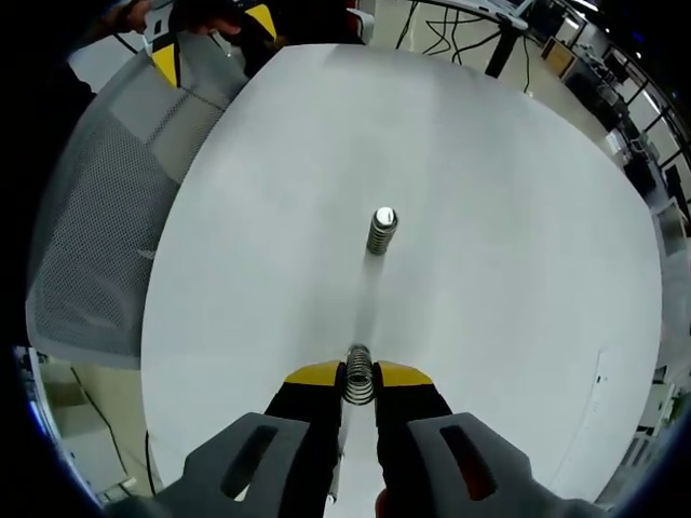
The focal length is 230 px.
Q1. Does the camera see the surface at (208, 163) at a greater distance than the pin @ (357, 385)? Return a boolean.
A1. true

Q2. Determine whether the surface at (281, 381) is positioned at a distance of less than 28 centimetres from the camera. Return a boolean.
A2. true

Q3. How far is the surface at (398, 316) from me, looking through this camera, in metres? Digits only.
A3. 0.168

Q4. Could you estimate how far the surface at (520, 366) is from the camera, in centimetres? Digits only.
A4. 15.6

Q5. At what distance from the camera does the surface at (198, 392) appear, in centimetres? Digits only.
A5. 15.0

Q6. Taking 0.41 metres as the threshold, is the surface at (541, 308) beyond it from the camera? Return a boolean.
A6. false

